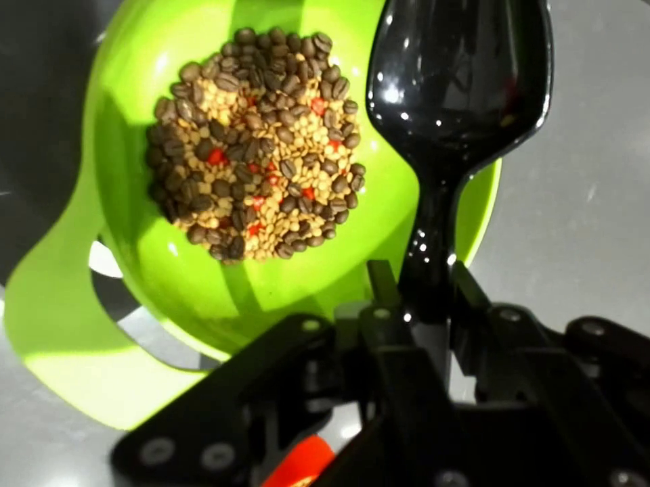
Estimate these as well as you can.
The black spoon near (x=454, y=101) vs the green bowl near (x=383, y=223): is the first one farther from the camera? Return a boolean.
False

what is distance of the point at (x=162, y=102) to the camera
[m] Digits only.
0.229

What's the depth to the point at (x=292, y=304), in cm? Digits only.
27.3

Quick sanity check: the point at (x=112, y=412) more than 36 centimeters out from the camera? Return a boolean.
False

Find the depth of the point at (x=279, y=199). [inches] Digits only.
10.7

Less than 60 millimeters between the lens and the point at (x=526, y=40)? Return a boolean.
False

